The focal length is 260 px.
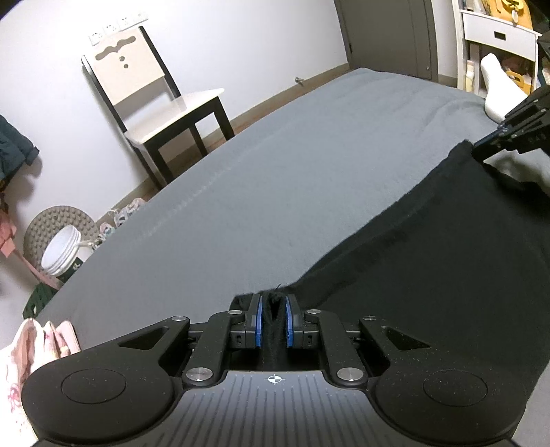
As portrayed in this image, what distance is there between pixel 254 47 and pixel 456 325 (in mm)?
1780

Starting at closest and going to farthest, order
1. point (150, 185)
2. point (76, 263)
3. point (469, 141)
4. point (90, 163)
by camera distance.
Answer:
point (469, 141), point (76, 263), point (90, 163), point (150, 185)

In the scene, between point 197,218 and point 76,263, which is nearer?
point 197,218

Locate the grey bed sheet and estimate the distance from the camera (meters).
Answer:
[275,165], 0.328 meters

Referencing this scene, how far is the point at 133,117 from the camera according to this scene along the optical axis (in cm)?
107.4

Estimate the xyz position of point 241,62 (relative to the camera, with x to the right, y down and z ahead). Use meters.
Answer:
(-0.193, -1.108, 1.341)

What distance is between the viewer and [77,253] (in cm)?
85.9

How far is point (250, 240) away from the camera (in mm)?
255

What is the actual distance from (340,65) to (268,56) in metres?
0.85

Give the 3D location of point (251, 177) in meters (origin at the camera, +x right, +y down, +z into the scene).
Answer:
(-0.027, -0.079, 0.323)

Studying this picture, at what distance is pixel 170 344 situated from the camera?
2.94 inches

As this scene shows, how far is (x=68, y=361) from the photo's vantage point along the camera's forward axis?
0.177ft

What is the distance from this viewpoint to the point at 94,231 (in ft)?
3.75

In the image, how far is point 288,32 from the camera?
4.607 ft

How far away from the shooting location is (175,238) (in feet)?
0.94

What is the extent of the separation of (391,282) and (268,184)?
0.19 meters

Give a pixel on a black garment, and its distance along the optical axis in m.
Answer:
[447, 248], 0.171 m

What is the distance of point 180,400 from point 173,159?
1.50 m

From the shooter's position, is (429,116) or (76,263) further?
(76,263)
